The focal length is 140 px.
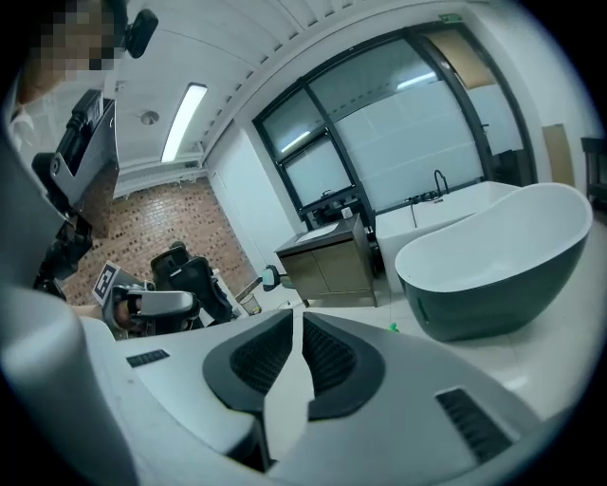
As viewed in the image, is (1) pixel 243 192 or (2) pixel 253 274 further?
(2) pixel 253 274

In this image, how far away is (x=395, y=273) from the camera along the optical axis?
1.046 meters

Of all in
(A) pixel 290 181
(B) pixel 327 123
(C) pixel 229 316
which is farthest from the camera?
(A) pixel 290 181

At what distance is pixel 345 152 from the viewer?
146.2 centimetres

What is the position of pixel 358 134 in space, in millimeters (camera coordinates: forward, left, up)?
(1348, -664, 1225)

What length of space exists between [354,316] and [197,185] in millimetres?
3032

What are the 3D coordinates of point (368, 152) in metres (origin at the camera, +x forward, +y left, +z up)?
(1.392, -0.771, 1.017)

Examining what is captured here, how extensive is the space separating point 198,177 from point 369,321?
3.248 meters

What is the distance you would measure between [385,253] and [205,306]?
1.494 m

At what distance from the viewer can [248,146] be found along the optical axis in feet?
5.431

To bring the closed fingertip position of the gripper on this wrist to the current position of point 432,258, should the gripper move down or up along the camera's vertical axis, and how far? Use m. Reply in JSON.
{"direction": "down", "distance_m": 0.062}

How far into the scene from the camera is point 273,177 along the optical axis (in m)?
1.831

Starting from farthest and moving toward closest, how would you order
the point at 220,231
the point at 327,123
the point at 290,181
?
the point at 220,231 → the point at 290,181 → the point at 327,123

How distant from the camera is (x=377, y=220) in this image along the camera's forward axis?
1430 mm

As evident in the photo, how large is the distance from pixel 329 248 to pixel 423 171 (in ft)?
4.609

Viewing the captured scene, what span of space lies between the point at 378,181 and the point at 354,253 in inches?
42.30

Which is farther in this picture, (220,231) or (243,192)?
(220,231)

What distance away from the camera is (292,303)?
1679mm

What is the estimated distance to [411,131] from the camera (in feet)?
3.536

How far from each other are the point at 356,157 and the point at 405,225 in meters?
0.965

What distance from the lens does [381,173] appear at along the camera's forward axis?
56.30 inches

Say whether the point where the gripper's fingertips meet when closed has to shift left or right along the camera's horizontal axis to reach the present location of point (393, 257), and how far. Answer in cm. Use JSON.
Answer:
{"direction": "right", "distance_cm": 73.2}

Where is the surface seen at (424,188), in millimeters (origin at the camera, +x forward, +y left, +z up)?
(1262, -1391, 596)

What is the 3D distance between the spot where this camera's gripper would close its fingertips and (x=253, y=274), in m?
2.827

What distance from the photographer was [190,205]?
199.5cm

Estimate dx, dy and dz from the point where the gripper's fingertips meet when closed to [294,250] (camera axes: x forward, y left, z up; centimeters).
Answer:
(110.3, 4.9, -2.3)

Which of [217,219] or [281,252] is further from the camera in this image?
[217,219]
